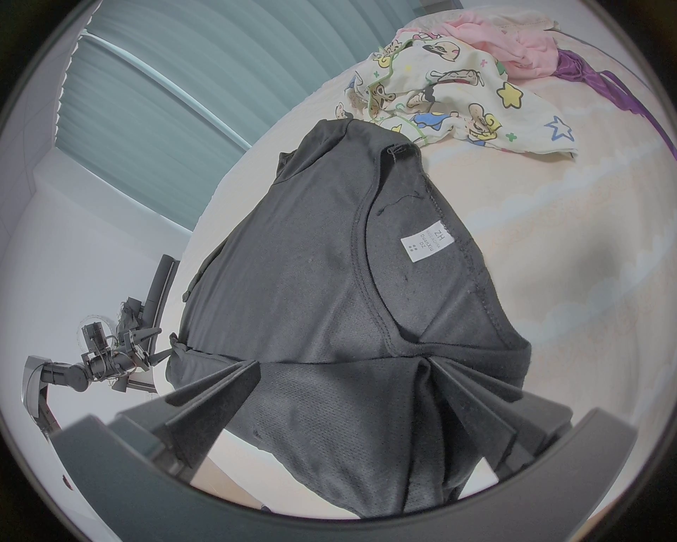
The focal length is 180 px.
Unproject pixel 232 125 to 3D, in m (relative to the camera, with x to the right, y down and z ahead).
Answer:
(-0.860, -1.184, 1.103)

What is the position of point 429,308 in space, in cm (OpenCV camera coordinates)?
(5.2, 2.1, 9.7)

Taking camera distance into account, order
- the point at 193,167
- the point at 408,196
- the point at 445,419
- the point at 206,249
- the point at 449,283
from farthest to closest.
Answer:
the point at 193,167 > the point at 206,249 > the point at 408,196 > the point at 449,283 > the point at 445,419

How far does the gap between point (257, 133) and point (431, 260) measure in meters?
1.742

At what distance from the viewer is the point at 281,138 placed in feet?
1.752

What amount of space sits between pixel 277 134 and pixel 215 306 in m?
0.723

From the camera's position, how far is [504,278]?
0.263ft

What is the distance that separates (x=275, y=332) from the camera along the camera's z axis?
0.161m

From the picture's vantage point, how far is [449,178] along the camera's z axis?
0.122 m

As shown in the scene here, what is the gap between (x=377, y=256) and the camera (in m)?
0.132

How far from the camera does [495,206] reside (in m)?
0.095

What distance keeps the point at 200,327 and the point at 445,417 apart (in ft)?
1.237

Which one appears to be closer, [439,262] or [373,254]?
[439,262]

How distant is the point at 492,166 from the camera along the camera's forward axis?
0.338 feet

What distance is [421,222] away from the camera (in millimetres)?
121

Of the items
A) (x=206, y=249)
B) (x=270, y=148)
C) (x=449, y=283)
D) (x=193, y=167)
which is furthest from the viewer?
(x=193, y=167)

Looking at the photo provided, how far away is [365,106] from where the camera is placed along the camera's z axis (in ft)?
0.744

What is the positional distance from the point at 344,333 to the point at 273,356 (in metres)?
0.076

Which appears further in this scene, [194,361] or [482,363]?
[194,361]

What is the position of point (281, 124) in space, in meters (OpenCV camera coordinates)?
(-0.279, -0.727, 0.730)

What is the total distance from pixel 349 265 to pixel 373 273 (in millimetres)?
22

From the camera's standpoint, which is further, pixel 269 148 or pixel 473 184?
pixel 269 148

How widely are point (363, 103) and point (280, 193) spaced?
0.651ft
